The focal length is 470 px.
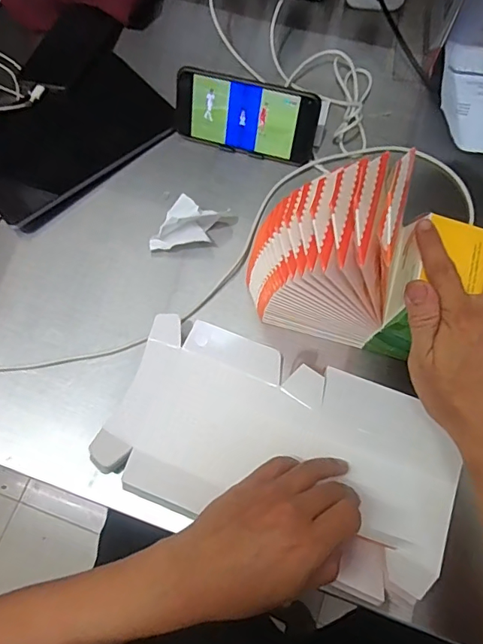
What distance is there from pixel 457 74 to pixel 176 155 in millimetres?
361

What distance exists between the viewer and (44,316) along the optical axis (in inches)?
21.10

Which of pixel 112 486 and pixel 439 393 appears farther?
pixel 112 486

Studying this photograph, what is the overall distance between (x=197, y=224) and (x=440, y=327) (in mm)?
296

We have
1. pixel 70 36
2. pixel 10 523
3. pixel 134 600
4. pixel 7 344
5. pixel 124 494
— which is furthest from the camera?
pixel 10 523

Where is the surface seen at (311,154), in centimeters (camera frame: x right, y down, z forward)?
(8.6, -20.5, 58.5)

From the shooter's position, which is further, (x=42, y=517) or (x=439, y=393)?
(x=42, y=517)

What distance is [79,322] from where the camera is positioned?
0.527 metres

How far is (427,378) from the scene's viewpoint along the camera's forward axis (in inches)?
15.07

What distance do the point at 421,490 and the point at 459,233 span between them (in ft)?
0.770

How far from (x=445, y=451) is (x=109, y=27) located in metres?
0.690

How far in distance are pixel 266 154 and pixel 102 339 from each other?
0.982 ft

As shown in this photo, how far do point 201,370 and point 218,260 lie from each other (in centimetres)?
15.0

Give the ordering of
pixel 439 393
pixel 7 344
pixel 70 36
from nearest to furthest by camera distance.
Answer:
pixel 439 393 → pixel 7 344 → pixel 70 36

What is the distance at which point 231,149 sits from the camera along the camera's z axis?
1.997 feet

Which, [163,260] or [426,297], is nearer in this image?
[426,297]

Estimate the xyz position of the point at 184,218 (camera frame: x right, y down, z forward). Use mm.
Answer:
(-63, -115, 531)

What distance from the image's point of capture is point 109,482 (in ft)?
1.555

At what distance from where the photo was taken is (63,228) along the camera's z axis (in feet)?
1.883

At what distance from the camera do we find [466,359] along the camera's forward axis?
1.198 ft

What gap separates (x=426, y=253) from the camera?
401 millimetres

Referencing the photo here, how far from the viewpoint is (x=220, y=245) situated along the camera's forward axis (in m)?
0.578

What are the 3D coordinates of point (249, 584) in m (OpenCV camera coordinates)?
(0.006, 0.184, 0.329)
